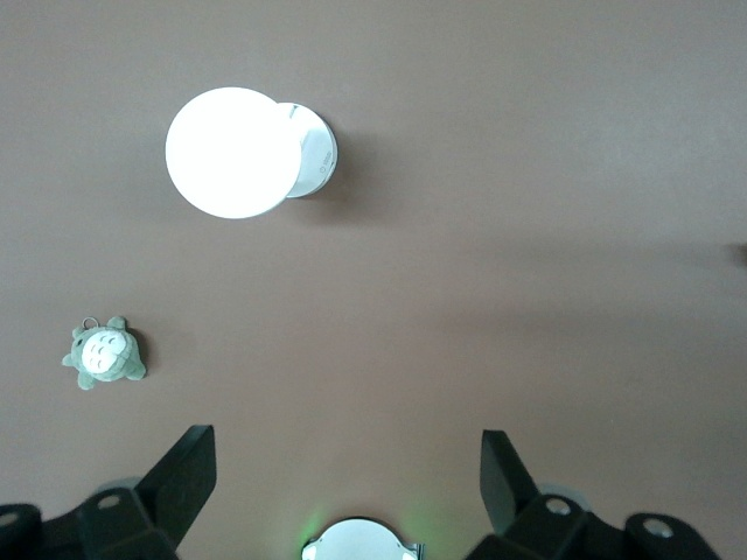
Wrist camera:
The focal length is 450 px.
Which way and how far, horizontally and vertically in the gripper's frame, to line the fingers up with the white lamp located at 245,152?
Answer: Move the gripper 10.5 centimeters to the left and 15.7 centimeters up.
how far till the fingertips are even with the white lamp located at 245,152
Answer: 24.4 centimeters from the fingertips.
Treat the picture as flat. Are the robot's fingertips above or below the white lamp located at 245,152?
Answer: The robot's fingertips appear below the white lamp located at 245,152 in the picture.
